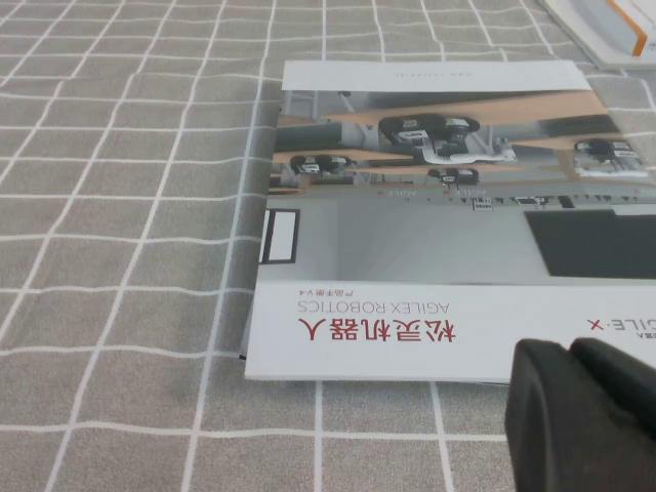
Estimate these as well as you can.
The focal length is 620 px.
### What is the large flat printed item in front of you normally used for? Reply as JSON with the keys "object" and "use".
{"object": "brochure", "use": "reading about a company's products"}

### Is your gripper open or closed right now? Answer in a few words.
Closed, or nearly so

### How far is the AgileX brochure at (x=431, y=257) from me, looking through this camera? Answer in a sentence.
It's 11.7 inches away.

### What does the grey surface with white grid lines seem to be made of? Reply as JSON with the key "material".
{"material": "fabric"}

